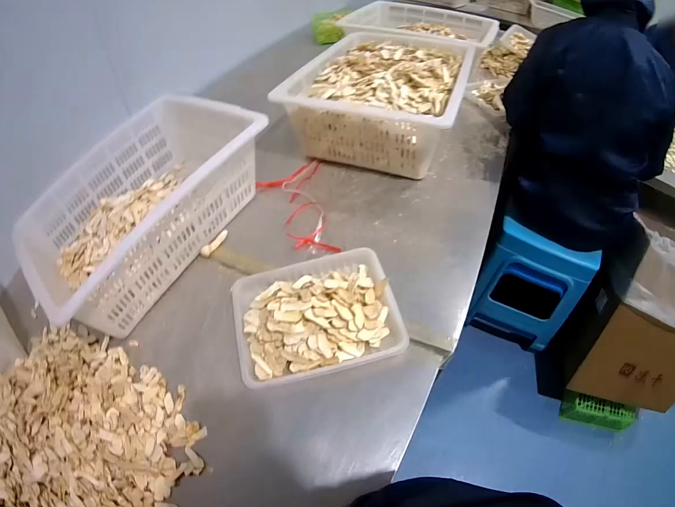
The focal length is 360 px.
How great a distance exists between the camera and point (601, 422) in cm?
99.3

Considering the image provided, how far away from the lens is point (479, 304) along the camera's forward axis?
1.208 meters

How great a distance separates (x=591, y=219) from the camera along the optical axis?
2.568 ft

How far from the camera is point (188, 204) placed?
1.938 ft

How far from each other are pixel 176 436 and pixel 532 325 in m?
1.176

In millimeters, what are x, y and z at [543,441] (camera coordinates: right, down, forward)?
(754, 716, 1022)

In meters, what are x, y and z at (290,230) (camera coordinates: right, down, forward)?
(-0.096, -0.047, 0.712)

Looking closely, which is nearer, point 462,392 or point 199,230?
point 199,230

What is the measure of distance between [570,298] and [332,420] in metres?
0.922

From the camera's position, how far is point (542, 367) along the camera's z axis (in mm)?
1178

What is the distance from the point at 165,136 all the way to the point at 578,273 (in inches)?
49.87

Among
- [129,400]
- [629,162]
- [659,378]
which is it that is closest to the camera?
[129,400]

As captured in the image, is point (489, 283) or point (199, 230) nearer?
point (199, 230)

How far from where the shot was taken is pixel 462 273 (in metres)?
0.637

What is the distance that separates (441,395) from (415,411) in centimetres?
80.1

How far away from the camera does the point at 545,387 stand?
45.20 inches

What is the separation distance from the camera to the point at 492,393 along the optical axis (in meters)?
1.189

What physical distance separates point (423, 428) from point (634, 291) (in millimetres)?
840

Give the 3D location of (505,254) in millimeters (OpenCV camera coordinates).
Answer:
(502, 4, 976)

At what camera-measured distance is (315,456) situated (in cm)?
46.1

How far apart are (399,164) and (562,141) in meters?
0.427

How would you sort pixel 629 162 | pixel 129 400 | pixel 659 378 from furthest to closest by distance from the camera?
pixel 659 378 > pixel 629 162 > pixel 129 400

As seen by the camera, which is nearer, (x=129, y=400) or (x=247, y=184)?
(x=129, y=400)
